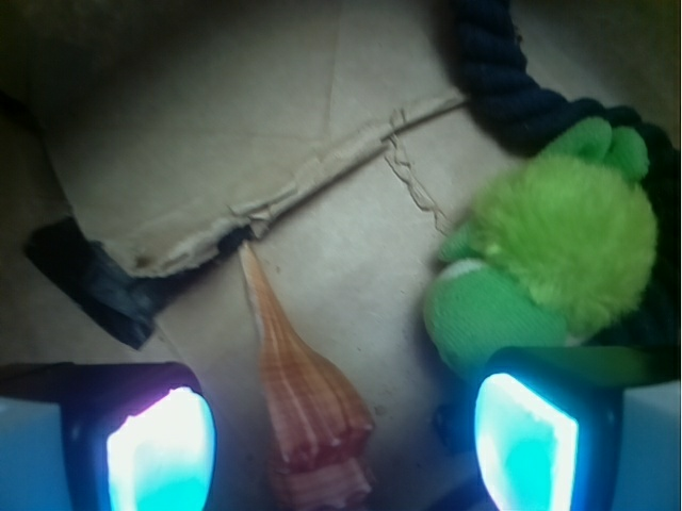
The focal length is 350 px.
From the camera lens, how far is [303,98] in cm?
11.9

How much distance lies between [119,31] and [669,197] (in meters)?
0.188

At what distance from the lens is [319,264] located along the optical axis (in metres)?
0.111

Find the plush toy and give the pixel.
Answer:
[544, 265]

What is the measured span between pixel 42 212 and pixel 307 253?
8.7cm

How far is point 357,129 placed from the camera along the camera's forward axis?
4.54 inches

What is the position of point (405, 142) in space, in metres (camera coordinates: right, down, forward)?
(0.027, -0.039, 0.115)

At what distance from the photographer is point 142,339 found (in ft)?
0.350

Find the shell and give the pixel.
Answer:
(304, 398)

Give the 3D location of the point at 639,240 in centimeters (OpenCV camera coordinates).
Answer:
(7.7, -0.5, 7.9)

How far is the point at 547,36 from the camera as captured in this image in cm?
11.1

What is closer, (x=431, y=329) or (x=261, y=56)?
(x=431, y=329)

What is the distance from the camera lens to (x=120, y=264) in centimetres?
10.3

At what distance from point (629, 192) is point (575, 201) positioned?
0.018 m

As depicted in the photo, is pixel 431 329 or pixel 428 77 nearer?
pixel 431 329

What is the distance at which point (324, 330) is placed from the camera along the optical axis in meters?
0.108

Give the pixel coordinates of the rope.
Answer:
(502, 75)

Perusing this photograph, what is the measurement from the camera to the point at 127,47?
0.396ft

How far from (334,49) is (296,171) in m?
0.048

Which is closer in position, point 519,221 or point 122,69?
point 519,221
